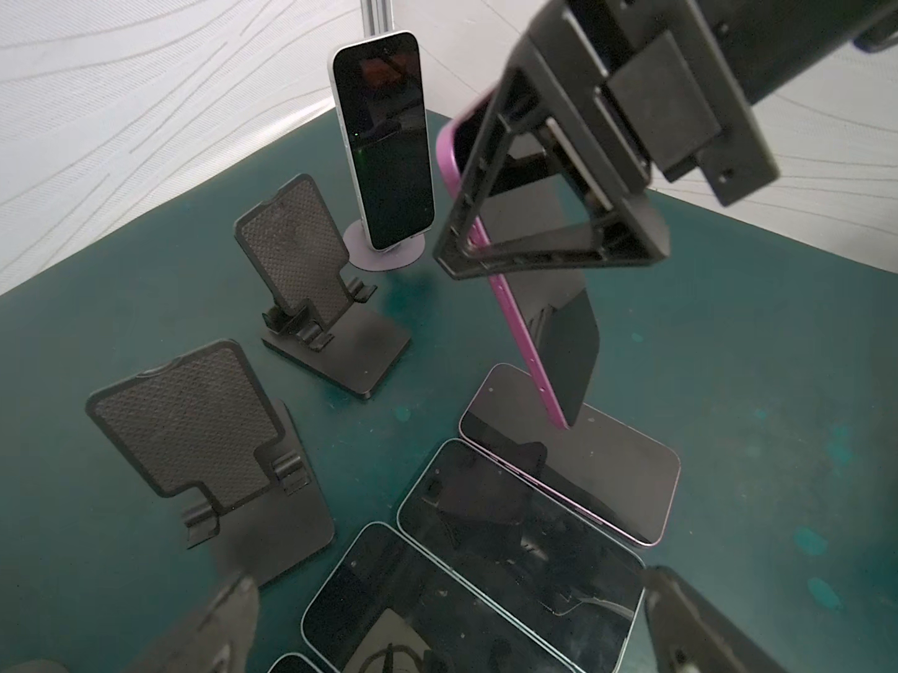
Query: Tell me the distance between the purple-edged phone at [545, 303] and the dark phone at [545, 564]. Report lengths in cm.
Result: Approx. 15.2 cm
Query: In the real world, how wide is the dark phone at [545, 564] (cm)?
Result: Approx. 6.9 cm
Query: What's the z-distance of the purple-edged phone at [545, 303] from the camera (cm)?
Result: Approx. 20.0 cm
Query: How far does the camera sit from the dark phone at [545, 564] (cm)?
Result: Approx. 25.3 cm
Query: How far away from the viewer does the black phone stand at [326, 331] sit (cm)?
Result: Approx. 31.5 cm
